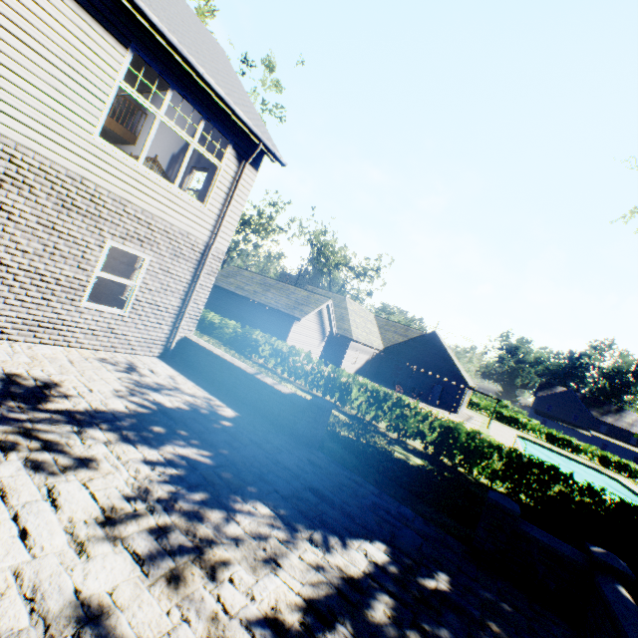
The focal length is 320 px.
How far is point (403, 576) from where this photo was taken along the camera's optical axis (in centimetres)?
396

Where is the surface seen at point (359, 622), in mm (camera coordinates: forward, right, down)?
(3072, 389, 2923)

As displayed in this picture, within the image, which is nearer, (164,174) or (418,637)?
(418,637)

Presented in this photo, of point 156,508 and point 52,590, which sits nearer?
point 52,590

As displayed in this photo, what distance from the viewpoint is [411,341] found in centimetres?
3809

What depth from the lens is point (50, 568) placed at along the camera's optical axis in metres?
2.47

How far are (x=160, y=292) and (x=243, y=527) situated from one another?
21.6ft

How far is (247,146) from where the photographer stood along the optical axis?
9.20m

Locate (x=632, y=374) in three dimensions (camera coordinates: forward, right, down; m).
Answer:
(77.75, 76.41, 13.48)

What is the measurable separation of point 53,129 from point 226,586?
25.3 ft

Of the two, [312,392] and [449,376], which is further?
[449,376]

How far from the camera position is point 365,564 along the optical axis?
12.8ft

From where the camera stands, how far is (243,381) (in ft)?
26.5

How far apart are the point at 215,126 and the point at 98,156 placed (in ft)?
9.97

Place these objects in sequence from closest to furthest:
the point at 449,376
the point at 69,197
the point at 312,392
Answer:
the point at 69,197
the point at 312,392
the point at 449,376

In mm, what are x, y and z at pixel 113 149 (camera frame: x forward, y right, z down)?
(6625, -4275, -3530)

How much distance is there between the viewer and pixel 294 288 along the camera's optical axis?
84.9 feet

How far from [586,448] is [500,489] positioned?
42.1m

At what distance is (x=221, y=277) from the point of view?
27.9m

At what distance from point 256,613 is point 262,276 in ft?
86.5

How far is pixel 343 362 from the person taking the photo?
102 feet

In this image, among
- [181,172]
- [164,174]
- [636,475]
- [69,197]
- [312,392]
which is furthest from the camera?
[636,475]

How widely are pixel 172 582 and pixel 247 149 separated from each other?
971cm
